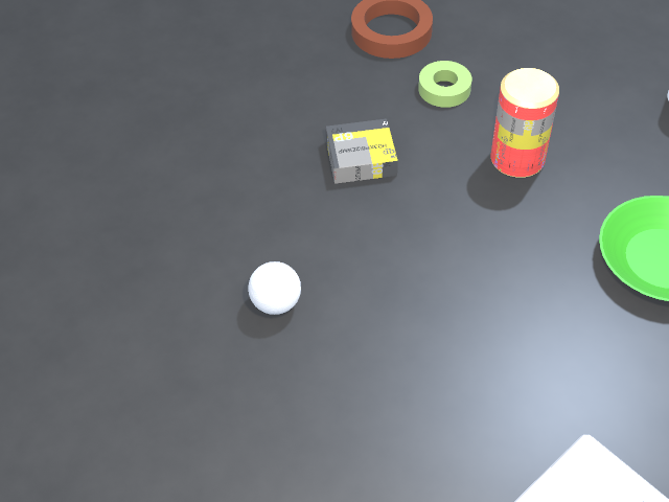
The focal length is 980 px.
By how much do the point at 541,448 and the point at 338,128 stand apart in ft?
1.530

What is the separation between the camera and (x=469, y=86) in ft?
4.123

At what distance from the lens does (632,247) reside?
3.631ft

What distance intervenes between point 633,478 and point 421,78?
22.87 inches

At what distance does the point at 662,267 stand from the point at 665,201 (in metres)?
0.085

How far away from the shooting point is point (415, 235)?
113.1cm

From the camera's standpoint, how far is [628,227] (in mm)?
1118

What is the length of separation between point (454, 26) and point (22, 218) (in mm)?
633

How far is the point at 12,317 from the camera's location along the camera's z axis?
107.6 cm

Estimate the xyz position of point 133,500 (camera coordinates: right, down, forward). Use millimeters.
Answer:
(-193, 239, 940)

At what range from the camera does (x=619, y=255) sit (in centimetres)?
109.4

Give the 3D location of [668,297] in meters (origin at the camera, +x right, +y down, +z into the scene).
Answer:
(0.357, 0.050, 1.043)

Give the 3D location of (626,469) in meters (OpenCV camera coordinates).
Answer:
(0.279, 0.208, 0.932)

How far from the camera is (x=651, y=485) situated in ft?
3.024

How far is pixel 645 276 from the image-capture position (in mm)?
1081

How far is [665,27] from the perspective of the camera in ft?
4.415
